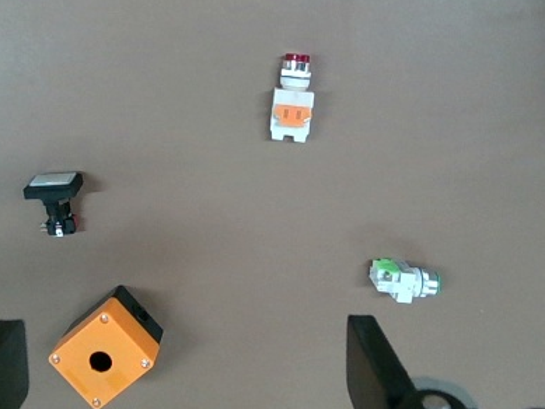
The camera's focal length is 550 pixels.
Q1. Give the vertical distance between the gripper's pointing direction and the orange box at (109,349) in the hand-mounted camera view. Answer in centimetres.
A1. 18 down

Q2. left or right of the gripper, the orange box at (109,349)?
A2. left

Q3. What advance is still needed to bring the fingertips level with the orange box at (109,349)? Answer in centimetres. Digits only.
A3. 33

